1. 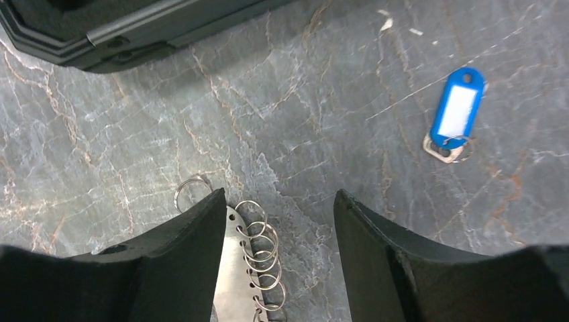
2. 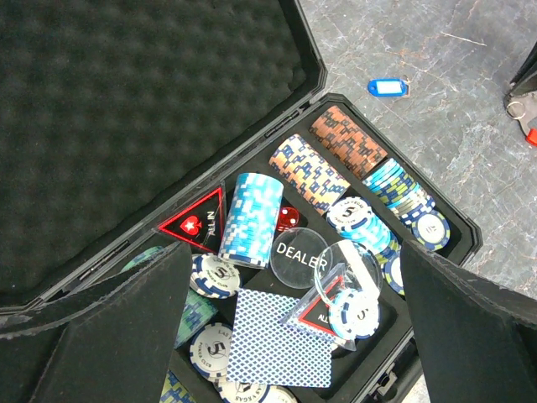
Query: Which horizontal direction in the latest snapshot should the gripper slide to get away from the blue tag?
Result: Left.
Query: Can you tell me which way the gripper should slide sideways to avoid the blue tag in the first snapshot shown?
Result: Left.
